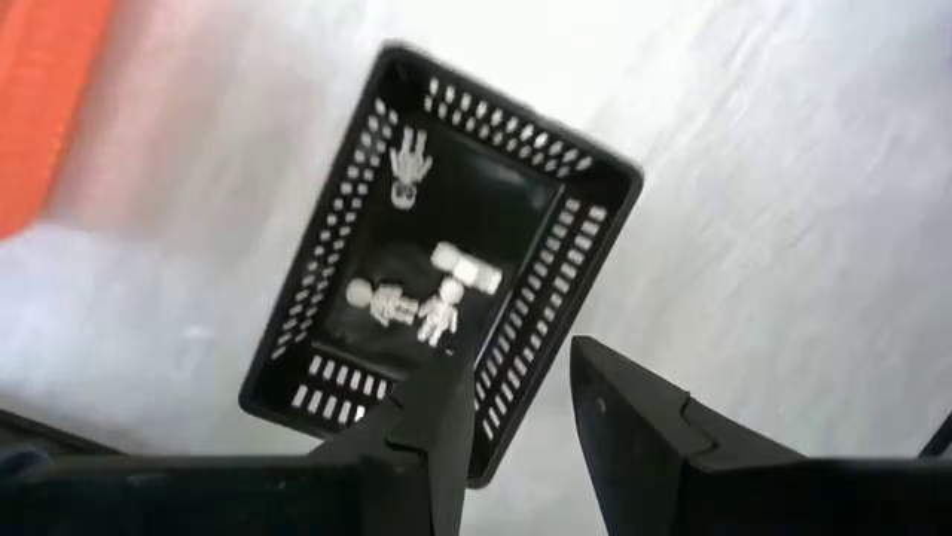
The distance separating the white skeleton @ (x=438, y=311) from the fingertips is 12.9 centimetres.
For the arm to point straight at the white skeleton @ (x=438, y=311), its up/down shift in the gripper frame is 4.3 centimetres down.
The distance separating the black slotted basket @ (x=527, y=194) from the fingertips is 13.9 centimetres.
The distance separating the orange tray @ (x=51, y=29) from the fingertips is 19.9 centimetres.
